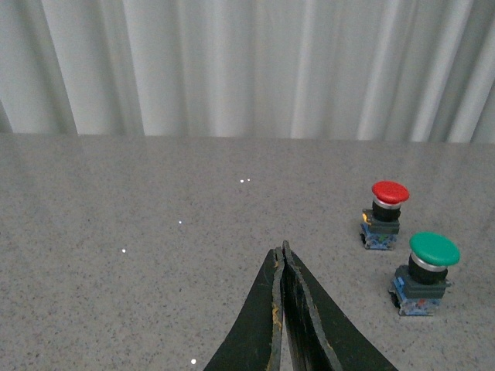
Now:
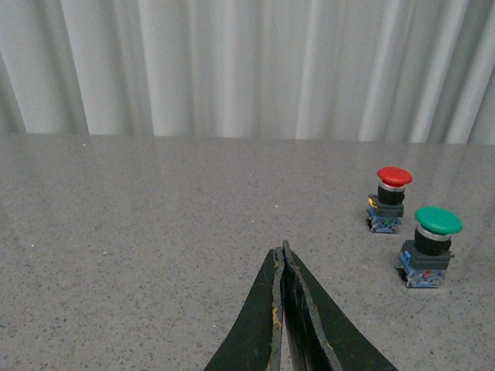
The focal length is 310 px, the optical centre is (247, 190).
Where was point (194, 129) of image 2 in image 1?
[186, 128]
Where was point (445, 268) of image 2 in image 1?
[440, 297]
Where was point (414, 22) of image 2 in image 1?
[417, 15]
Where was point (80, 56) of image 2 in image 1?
[64, 53]
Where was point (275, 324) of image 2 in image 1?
on the gripper
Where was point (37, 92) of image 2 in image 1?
[22, 90]
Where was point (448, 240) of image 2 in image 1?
[445, 270]
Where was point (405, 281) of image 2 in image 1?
[398, 308]
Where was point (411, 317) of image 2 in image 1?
[403, 351]
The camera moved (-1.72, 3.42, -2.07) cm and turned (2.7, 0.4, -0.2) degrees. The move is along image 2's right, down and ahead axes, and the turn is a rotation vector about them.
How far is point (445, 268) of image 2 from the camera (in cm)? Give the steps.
In image 1: (440, 297)
Lens distortion: small
Without the rotation = (440, 297) rotated by (-2.7, -0.4, 0.2) degrees = (440, 314)
Shift in y = 314 − 268 = 46 px
Pixels from centre = 314 − 190 = 124 px
Depth = (focal length × move down − pixels from centre × move ahead) ÷ shift = (310 × 3.42 − 124 × (-2.07)) ÷ 46 = (1060.2 − (-256.68)) ÷ 46 = 1316.88 ÷ 46 = 28.6 cm
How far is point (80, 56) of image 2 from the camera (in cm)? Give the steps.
In image 1: (64, 53)
Lens distortion: small
Without the rotation = (64, 53) rotated by (-2.7, -0.4, 0.2) degrees = (65, 69)
Shift in x = 65 − 80 = -15 px
Pixels from centre = 65 − 247 = -182 px
Depth = (focal length × move right − pixels from centre × move ahead) ÷ shift = (310 × (-1.72) − (-182) × (-2.07)) ÷ (-15) = (-533.2 − 376.74) ÷ (-15) = -909.94 ÷ (-15) = 60.7 cm
